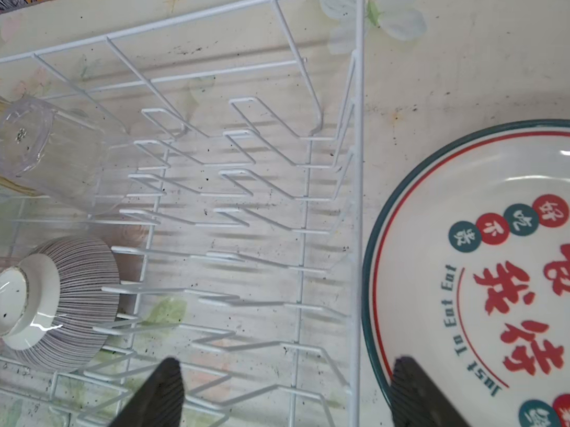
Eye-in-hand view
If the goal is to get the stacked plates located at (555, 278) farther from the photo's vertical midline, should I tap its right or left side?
left
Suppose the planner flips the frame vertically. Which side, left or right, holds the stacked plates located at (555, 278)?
right
